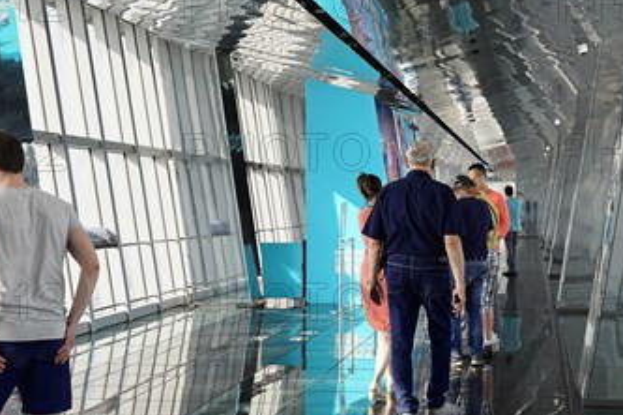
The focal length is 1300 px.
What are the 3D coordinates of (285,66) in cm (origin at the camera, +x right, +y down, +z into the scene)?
(-48, -261, 2411)

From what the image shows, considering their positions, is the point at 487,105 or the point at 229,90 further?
the point at 487,105

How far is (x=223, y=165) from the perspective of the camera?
25.1 metres

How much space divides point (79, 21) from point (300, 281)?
5.02m

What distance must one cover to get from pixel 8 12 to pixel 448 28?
5221 millimetres

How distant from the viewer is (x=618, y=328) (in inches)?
467

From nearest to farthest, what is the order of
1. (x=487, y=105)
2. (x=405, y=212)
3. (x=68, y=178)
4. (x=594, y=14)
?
(x=405, y=212), (x=594, y=14), (x=68, y=178), (x=487, y=105)

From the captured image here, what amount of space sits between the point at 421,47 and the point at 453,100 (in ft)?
33.6

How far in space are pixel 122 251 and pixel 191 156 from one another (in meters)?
4.22

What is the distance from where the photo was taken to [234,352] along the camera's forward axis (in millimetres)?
13001

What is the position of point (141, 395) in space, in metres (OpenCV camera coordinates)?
(-1.29, 1.42, 9.93)

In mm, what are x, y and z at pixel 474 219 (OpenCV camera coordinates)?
(1342, 100, 10703)

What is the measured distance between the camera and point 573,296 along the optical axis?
17975 mm

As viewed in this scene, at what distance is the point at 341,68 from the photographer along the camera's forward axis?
2168 centimetres

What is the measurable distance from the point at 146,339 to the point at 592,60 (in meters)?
7.87

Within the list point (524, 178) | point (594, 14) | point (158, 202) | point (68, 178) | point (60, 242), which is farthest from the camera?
point (524, 178)

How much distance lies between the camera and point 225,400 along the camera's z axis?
9.49m

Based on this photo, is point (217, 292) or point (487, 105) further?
point (487, 105)

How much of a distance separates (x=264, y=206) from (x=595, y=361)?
20.3 meters

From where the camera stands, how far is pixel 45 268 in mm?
5431

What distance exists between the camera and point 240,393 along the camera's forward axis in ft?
32.4

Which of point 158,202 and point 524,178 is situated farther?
point 524,178

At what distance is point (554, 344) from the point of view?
1311 cm
